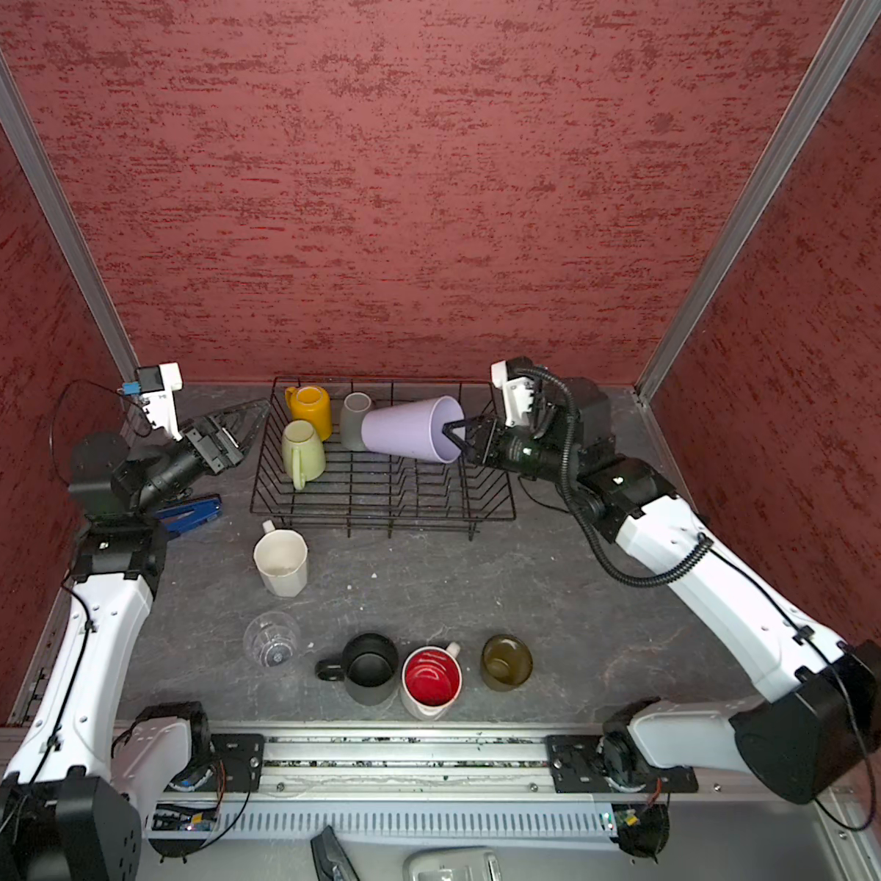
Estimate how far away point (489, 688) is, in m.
0.822
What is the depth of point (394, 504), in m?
1.017
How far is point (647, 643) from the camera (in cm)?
87.5
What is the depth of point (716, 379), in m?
1.044
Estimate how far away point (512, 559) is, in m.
0.968
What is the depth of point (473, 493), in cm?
102.7
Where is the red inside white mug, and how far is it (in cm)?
(433, 675), 82.0 cm
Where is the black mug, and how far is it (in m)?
(368, 664), 0.834 m
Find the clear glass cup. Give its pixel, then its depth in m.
(272, 637), 0.862 m
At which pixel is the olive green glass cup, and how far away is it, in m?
(507, 664), 0.841 m
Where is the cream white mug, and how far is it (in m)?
(280, 556), 0.902 m
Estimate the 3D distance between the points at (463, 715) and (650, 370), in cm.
87.3
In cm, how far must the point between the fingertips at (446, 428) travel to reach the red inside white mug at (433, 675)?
38.6
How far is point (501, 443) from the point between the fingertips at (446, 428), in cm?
10.6
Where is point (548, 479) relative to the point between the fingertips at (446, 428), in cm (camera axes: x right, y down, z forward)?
10.4, 6.3, -11.9
